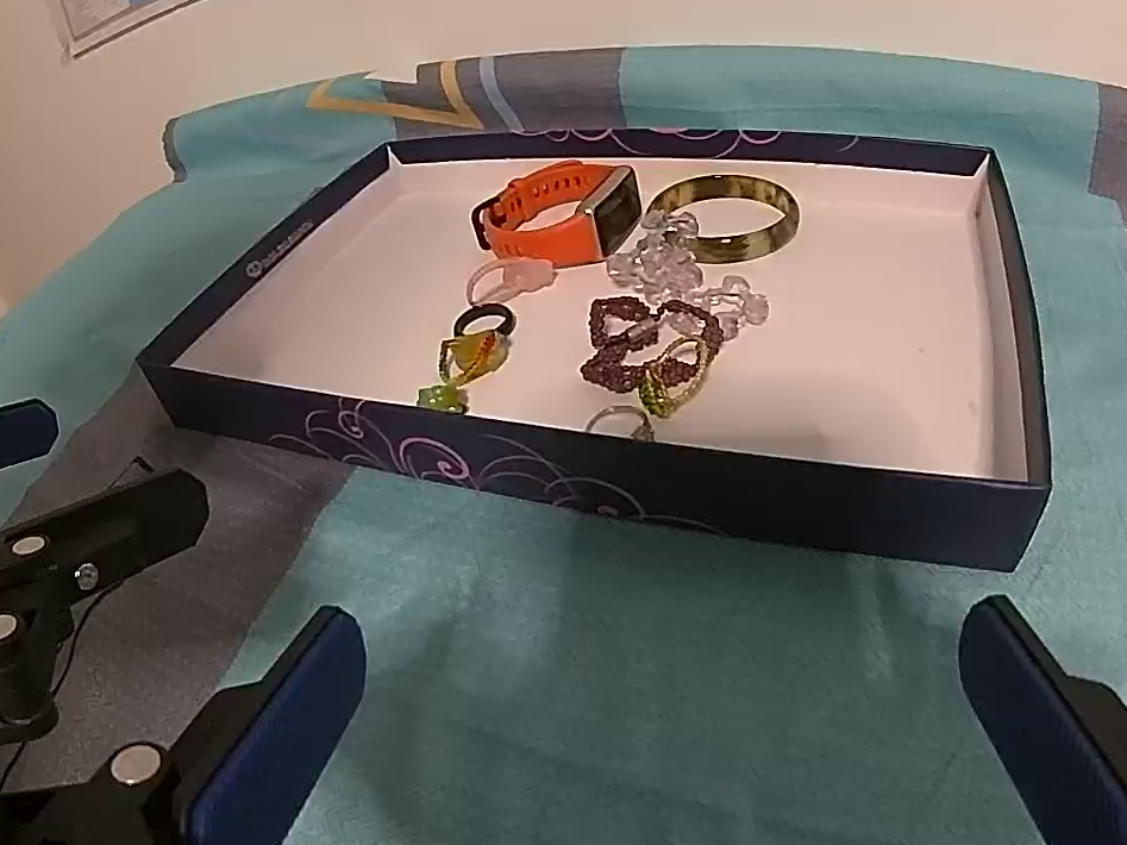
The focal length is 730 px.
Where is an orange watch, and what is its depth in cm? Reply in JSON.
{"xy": [603, 194], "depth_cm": 27.5}
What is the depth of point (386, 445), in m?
0.200
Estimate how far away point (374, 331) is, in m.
0.269
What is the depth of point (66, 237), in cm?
72.6
